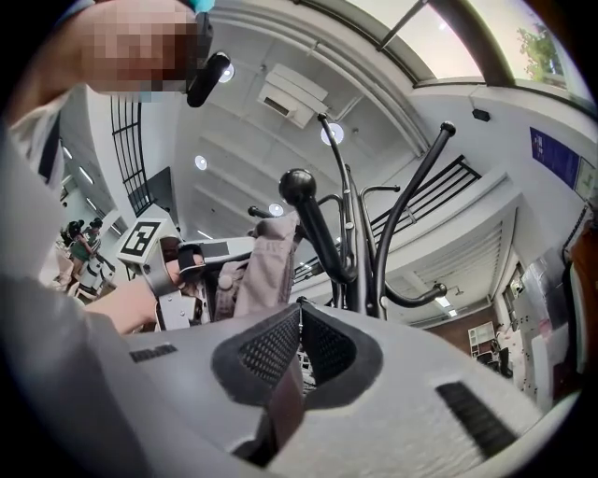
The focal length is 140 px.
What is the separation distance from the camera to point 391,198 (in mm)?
2757

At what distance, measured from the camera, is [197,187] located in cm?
570.3

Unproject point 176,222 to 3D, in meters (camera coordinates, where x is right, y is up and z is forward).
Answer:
(-6.883, 0.677, 6.381)

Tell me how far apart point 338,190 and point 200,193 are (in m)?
6.365

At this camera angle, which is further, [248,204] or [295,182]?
[248,204]

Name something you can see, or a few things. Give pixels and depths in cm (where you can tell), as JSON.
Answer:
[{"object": "cap", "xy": [267, 265]}, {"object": "hook knob", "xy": [299, 187], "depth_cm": 9.4}]

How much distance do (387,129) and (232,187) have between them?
5.949 metres

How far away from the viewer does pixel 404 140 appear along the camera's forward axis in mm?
2859

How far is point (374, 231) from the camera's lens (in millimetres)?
2697

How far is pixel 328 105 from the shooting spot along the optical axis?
255.6 cm

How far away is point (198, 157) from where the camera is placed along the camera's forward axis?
3724mm

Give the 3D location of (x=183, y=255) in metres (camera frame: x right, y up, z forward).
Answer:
(-0.130, -0.023, 0.132)

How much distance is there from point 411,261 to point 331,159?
3799mm

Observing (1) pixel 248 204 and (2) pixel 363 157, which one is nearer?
(2) pixel 363 157

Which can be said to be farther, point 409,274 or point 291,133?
point 291,133

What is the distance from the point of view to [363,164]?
3.855 meters

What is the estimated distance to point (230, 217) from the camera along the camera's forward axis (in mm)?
6874

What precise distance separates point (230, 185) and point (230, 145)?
173.1 centimetres
